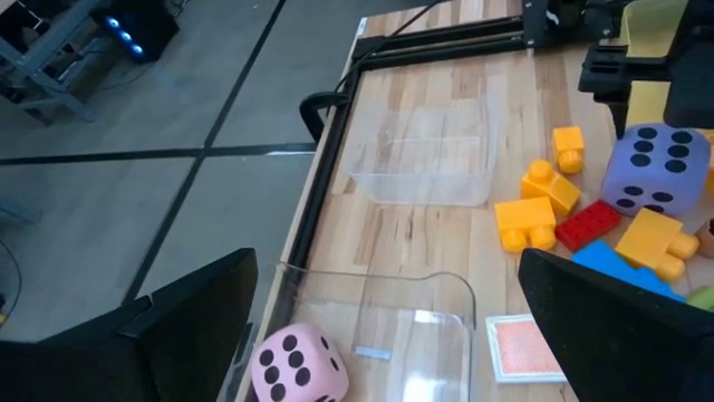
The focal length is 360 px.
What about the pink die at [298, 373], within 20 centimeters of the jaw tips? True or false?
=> false
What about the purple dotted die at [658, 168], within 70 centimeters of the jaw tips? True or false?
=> true
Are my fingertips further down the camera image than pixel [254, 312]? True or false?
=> false
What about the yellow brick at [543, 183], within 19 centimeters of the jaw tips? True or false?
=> false
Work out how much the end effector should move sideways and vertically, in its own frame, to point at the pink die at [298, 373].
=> left by 7.2 centimeters, down by 22.7 centimeters
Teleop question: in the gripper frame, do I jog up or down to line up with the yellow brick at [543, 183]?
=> down
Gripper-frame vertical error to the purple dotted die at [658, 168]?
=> down by 3.4 centimeters
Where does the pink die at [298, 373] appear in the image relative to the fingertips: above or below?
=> below
